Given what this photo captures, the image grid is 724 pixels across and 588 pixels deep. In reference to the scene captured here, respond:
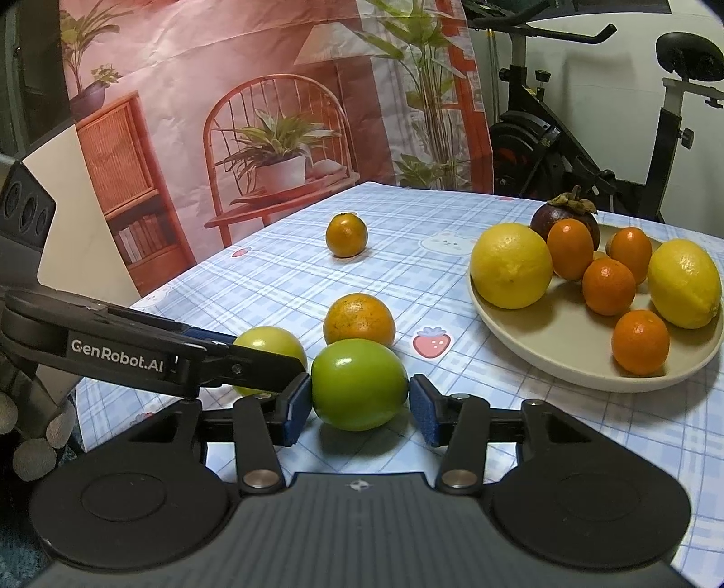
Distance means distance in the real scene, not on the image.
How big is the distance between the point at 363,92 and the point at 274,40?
0.983ft

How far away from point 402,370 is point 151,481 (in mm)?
110

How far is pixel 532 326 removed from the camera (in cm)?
19.5

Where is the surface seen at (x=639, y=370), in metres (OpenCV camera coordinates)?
(0.147, 0.038, 0.130)

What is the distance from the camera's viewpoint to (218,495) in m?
0.05

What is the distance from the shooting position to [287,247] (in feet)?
1.34

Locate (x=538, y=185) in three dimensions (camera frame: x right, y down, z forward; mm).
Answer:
(617, -394, 1001)

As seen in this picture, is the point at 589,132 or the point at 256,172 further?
the point at 589,132

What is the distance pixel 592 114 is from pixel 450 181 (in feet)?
2.14

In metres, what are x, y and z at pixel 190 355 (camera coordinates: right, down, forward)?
(-0.064, 0.021, 0.114)

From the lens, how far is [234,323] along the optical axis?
0.925 feet

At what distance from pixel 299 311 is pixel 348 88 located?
80.3cm

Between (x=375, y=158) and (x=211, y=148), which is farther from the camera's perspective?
(x=375, y=158)

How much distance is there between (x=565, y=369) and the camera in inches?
5.36

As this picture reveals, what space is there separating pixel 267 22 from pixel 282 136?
1.127 feet

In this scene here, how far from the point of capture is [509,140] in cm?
102.1

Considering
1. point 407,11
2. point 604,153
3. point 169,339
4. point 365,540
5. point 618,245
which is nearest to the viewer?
point 365,540

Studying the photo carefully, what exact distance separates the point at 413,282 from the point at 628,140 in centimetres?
116.2

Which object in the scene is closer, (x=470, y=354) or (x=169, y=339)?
(x=169, y=339)

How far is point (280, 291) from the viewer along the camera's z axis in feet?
1.03

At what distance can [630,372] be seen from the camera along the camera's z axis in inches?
5.39

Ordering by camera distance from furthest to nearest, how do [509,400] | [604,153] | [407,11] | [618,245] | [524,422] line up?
[604,153] > [407,11] > [618,245] > [509,400] > [524,422]

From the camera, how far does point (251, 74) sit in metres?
0.70
